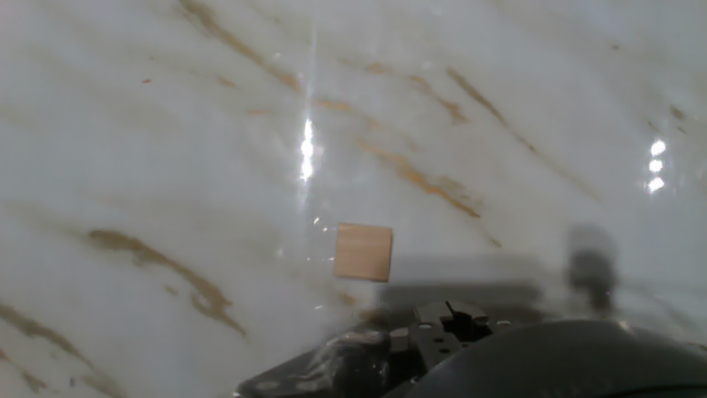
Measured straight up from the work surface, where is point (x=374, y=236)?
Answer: It's 29 millimeters up.
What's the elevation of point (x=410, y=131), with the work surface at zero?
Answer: Its height is 0 millimeters.
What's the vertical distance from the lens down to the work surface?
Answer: It's 302 millimeters up.
